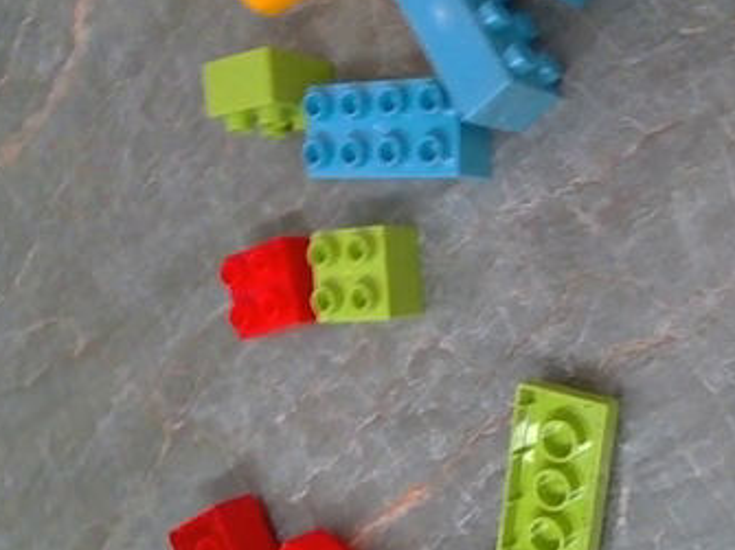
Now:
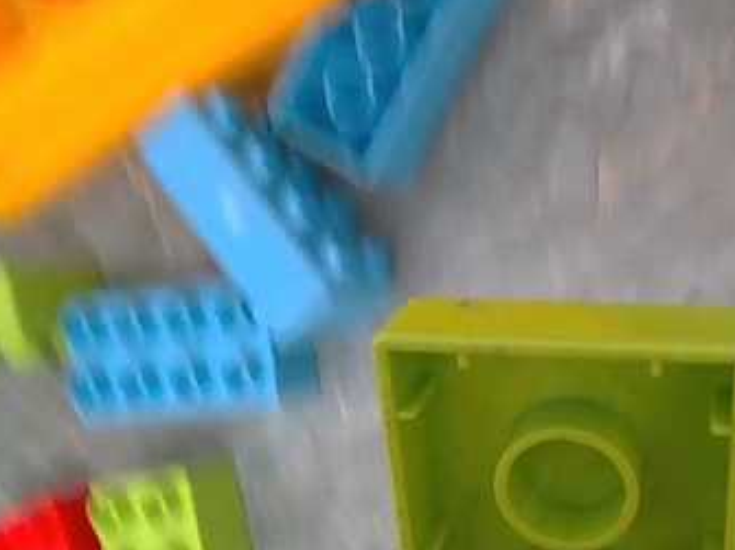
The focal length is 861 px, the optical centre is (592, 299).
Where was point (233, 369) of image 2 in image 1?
[427, 150]
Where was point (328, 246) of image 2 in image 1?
[512, 54]
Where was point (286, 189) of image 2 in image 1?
[485, 2]
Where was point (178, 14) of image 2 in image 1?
out of view
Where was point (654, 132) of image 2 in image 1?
out of view
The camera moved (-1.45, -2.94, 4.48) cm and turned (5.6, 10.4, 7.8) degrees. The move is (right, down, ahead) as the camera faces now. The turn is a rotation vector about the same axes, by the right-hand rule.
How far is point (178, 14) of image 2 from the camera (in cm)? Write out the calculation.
Match in image 1: out of view, so can't triangulate
Depth by eye: about 19.6 cm
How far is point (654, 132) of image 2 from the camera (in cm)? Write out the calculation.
Match in image 1: out of view, so can't triangulate
Depth by eye: about 20.8 cm
